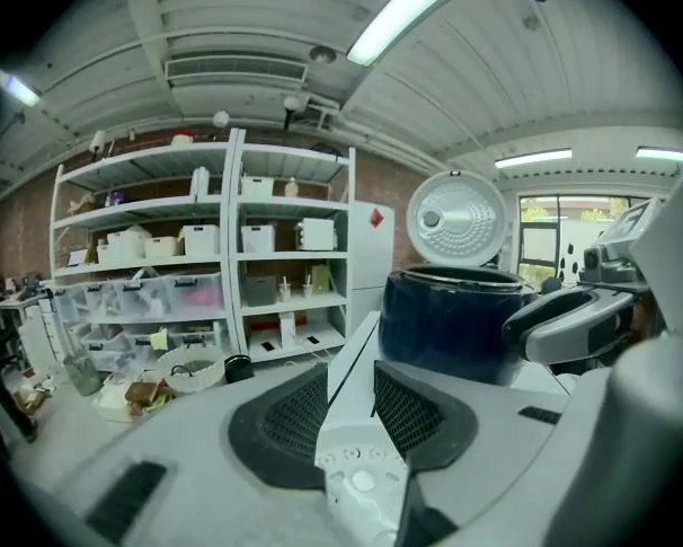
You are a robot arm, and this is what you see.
Find the depth of the cooker at (453, 321).
A. 71 cm
B. 35 cm
C. 17 cm
C. 17 cm

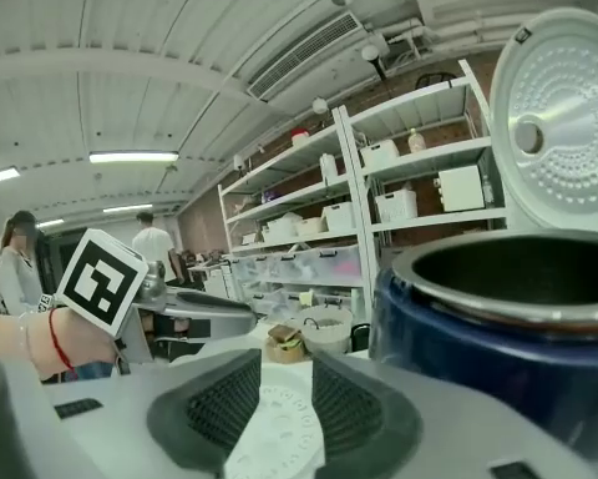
Find the depth of pixel (343, 339).
A. 26 cm
B. 120 cm
C. 56 cm
B. 120 cm

